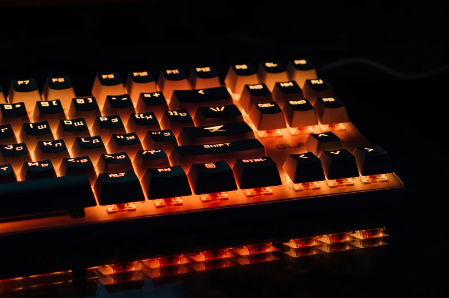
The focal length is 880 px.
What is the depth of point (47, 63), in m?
0.54
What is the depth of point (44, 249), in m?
0.40
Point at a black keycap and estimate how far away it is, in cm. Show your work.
Position in the image: (216, 152)
Endpoints: (169, 158), (264, 147)
Apparent size = √((264 − 169)² + (158 − 147)²) = 96 px
Real size ≈ 4.6 cm
Distance = focal length × real size ÷ apparent size = 880 × 4.6 ÷ 96 = 42.2 cm
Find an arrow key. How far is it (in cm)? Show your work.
Position in the image: (322, 142)
Endpoints: (304, 144), (341, 140)
Apparent size = √((341 − 304)² + (144 − 140)²) = 37 px
Real size ≈ 1.9 cm
Distance = focal length × real size ÷ apparent size = 880 × 1.9 ÷ 37 = 45.2 cm
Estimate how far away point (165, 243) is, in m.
0.41
